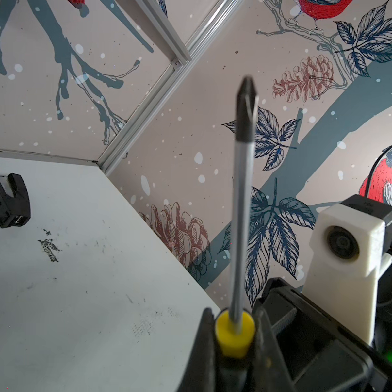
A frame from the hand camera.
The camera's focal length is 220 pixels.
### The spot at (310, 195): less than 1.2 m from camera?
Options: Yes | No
Yes

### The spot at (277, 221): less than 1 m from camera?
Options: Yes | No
Yes

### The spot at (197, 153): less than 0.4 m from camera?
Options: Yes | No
No

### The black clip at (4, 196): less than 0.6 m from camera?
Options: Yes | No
Yes

